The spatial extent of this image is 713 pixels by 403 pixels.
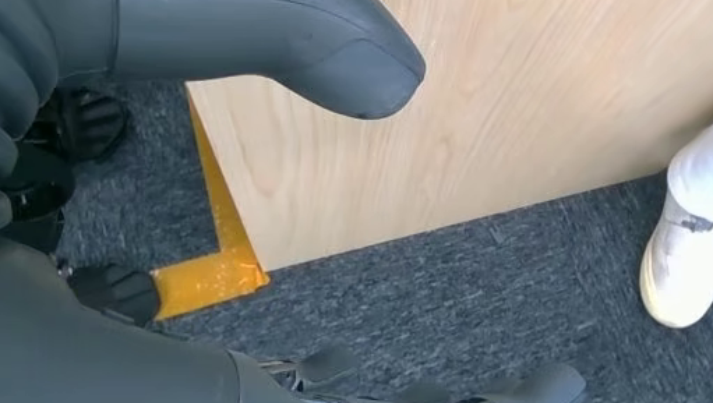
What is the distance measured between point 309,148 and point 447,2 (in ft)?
0.53

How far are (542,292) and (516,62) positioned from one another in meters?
0.40

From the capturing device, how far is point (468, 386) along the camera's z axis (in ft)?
2.25

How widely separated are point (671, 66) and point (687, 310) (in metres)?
0.36

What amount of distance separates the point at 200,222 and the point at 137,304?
0.12 meters

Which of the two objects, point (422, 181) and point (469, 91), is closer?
point (469, 91)

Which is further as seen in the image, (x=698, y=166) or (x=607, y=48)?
(x=698, y=166)

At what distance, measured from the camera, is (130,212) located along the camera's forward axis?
73.2cm

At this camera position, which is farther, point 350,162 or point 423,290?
point 423,290

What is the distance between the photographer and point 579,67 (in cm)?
42.7

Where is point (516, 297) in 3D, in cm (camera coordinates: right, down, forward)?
(19.9, 11.8, 71.8)

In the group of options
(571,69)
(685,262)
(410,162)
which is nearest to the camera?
(571,69)

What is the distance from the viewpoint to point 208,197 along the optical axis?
742 mm

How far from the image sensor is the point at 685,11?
0.39m

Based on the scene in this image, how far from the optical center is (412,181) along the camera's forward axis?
56.3 centimetres

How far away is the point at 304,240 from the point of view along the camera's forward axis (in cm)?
64.7

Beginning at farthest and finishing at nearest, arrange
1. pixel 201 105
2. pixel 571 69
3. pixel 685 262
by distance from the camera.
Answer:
pixel 685 262, pixel 571 69, pixel 201 105

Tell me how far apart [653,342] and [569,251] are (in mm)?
153

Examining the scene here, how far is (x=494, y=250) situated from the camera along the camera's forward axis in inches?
28.94

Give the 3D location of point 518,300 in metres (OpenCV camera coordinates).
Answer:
(0.200, 0.122, 0.716)

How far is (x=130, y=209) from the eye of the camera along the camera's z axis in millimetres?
733

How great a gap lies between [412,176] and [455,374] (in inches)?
10.67

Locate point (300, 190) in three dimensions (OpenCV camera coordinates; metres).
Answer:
(-0.044, -0.009, 0.512)
